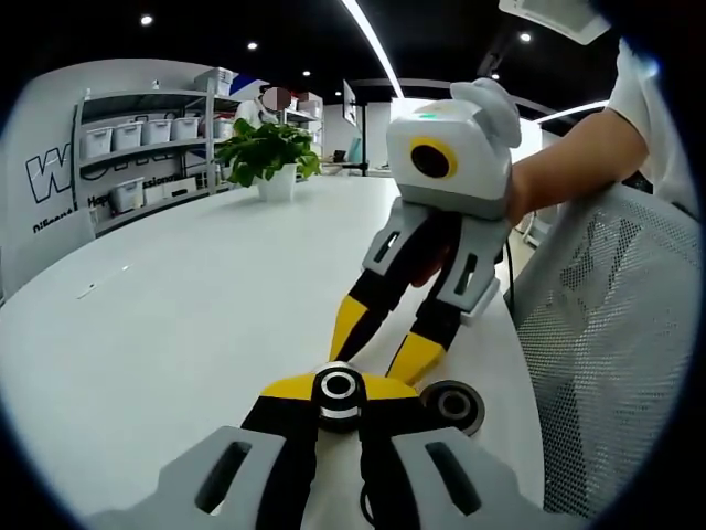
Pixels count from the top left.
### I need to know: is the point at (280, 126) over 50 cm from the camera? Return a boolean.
True

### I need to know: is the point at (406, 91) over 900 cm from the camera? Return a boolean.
False

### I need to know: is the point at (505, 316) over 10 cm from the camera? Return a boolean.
True

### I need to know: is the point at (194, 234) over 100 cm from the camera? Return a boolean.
False

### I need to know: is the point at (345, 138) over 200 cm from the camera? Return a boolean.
True

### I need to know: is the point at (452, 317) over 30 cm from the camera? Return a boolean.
False

